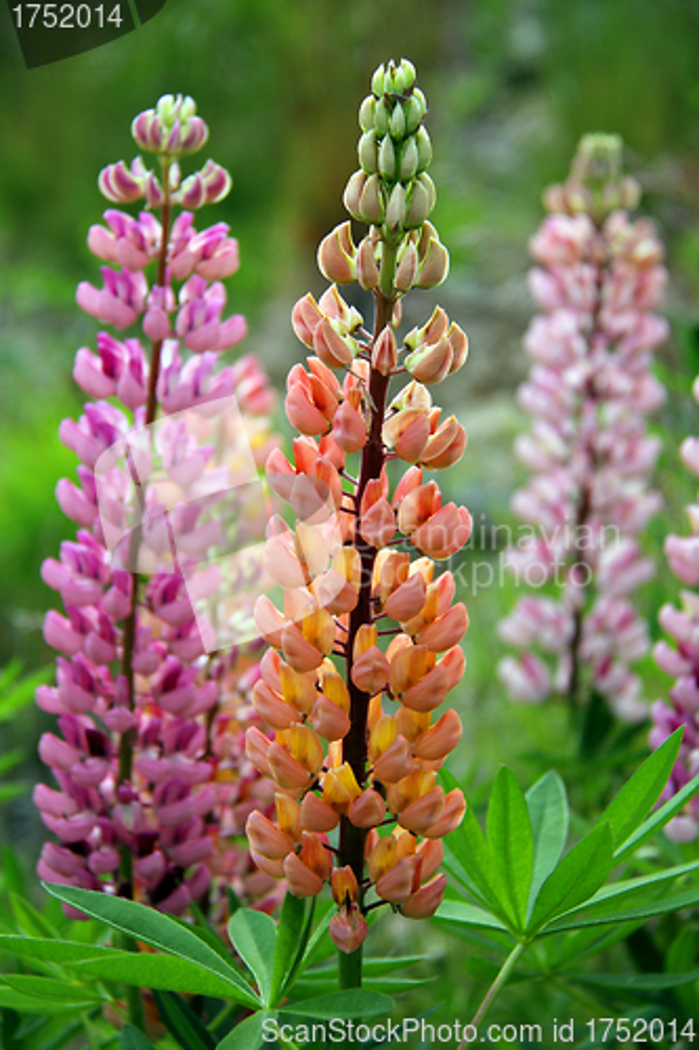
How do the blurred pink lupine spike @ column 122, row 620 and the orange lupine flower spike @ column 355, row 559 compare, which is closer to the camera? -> The orange lupine flower spike is in front.
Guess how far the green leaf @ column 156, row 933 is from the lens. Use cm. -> Somewhere near 44 centimeters.
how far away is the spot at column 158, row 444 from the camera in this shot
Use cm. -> Its depth is about 52 centimeters.
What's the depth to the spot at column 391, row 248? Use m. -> Depth: 0.43 meters.
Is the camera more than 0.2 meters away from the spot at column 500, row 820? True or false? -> true
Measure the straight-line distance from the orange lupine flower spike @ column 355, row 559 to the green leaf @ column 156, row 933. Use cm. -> About 12 centimeters, straight-line.
